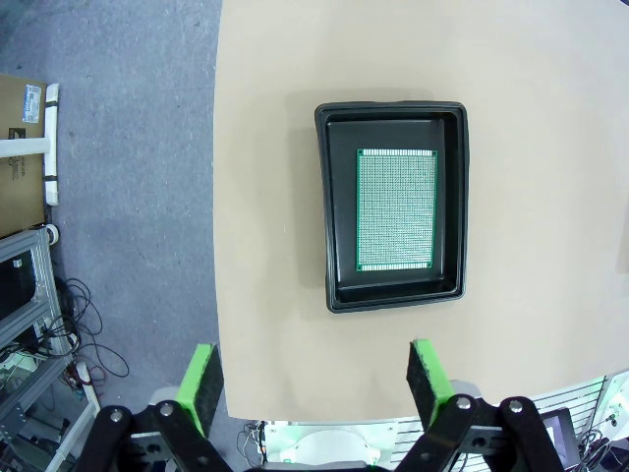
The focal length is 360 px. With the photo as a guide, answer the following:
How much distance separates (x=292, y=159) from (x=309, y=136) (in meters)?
0.03

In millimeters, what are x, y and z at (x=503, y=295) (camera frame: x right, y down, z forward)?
(220, 65, 369)

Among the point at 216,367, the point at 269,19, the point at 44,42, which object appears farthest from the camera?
the point at 44,42

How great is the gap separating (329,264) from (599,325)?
43.2cm

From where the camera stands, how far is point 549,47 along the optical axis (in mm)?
298

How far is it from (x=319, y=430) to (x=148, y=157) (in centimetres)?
105.5

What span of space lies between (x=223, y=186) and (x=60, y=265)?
1.37 m

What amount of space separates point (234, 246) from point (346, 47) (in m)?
0.22

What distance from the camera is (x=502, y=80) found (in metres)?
0.31

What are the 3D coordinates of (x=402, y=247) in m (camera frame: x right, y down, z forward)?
(0.087, 0.007, 0.347)

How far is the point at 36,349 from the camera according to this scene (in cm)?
113.0

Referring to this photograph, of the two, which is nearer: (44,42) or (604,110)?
(604,110)

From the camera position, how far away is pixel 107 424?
0.09 meters

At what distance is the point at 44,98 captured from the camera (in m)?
1.01

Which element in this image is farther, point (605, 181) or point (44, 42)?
point (44, 42)

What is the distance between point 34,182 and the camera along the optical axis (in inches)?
41.84

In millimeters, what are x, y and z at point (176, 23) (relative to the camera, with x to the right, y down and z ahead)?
(-498, -776, 1030)

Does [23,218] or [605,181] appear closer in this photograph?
[605,181]

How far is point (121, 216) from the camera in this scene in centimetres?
120.1

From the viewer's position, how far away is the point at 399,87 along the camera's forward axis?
309mm

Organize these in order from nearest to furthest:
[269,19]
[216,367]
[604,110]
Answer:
[216,367] → [269,19] → [604,110]

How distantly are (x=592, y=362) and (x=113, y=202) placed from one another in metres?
1.47

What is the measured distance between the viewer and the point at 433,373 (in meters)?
0.11
